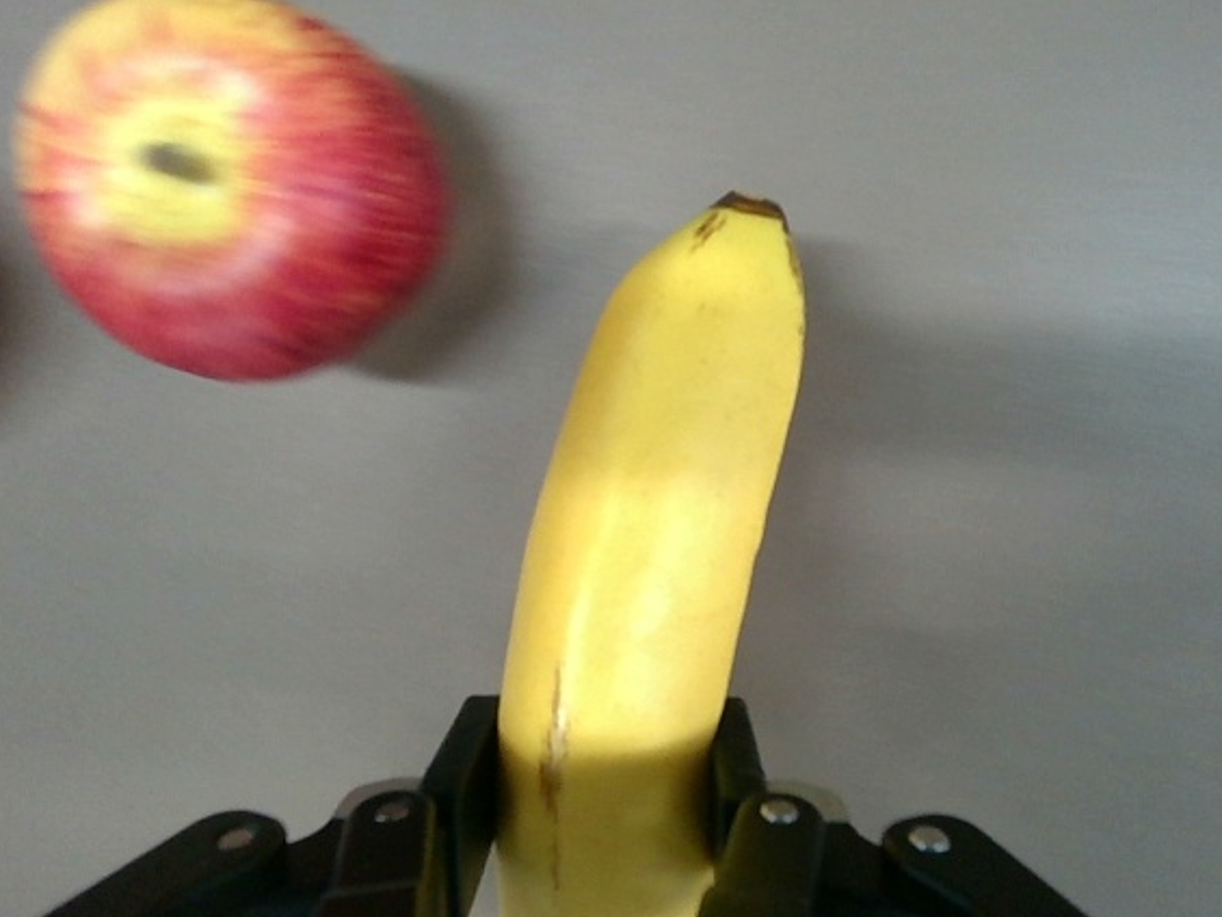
the streaked apple near (228, 176) span across - 7.0 cm
camera depth of the banana near (649, 515) - 12.8 cm
